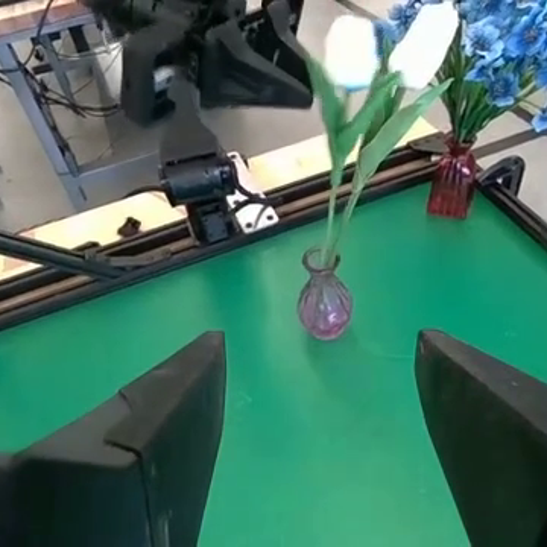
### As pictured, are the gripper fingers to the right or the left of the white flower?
left

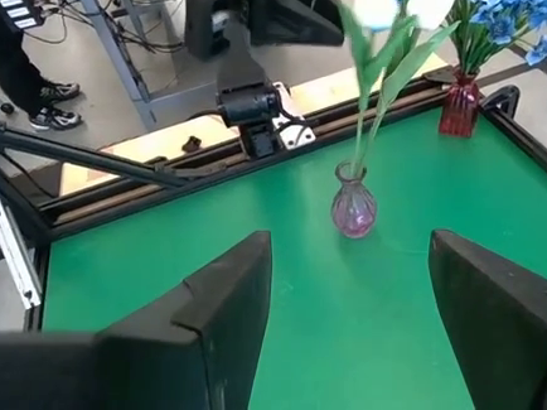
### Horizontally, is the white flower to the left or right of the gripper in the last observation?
right

